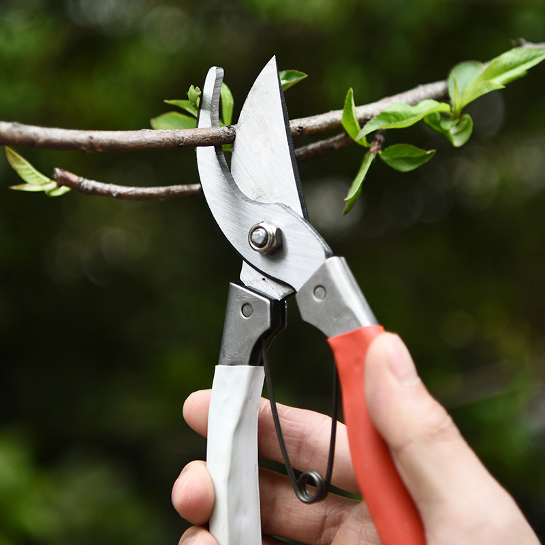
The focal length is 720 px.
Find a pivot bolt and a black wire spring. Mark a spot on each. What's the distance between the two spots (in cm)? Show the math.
Pivot bolt: at (265, 238), depth ≈ 26.3 cm
Black wire spring: at (311, 473), depth ≈ 27.8 cm
Difference across the image ≈ 9.2 cm
Depth difference = 27.8 − 26.3 = 1.5 cm
Distance = √(difference across the image² + depth difference²) = √(9.2² + 1.5²) = 9.3 cm
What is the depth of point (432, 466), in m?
0.233
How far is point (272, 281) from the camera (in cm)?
27.7
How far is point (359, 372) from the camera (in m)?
0.243
